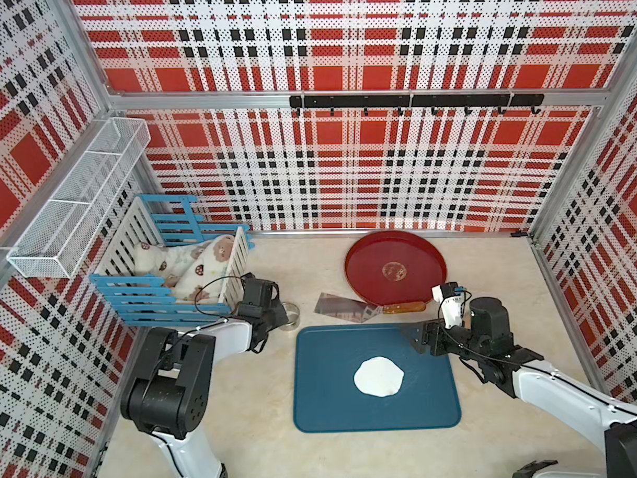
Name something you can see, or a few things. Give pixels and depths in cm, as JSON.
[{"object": "knife with wooden handle", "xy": [360, 311], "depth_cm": 105.3}, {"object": "black hook rail", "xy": [499, 101], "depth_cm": 90.5}]
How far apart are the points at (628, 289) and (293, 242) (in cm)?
89.6
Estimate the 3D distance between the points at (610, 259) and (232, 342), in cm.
91.5
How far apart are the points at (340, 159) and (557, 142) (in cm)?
58.8
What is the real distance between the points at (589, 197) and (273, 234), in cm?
94.5
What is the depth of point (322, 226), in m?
1.283
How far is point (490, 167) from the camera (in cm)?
110.8
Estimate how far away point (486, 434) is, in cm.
85.3
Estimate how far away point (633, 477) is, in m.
0.421
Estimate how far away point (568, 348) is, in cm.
98.4
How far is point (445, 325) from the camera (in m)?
0.771
